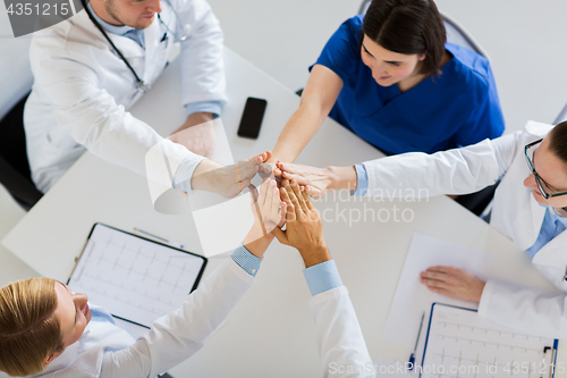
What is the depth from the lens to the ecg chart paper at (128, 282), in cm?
105.2
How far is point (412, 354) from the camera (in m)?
0.974
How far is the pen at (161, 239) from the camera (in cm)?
108.2
